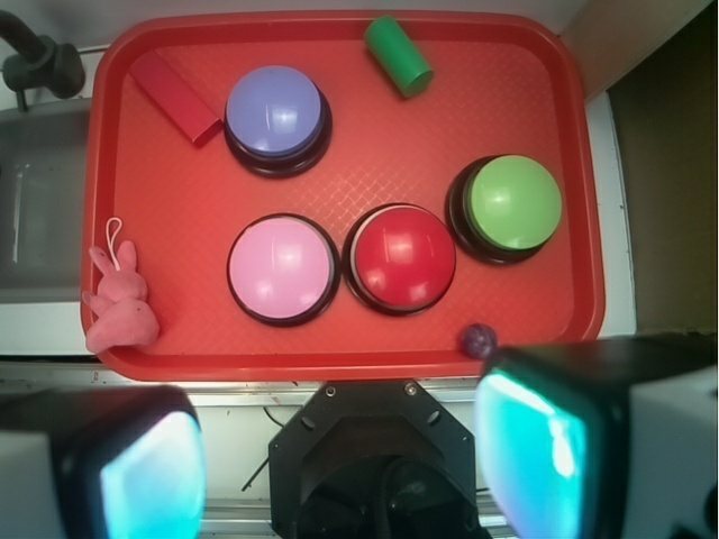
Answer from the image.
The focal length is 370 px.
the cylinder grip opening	3.1 cm
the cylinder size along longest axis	6.9 cm
